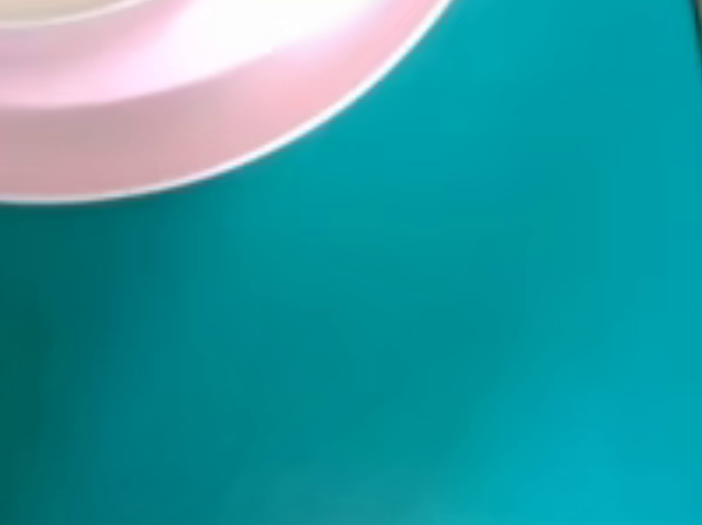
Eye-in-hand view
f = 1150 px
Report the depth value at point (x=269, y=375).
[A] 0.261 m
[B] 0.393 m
A
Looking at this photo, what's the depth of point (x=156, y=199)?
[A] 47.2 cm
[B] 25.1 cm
B
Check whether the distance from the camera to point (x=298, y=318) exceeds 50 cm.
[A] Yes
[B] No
B
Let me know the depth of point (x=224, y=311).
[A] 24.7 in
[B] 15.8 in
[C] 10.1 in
C
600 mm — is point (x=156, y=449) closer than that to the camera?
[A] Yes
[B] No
A
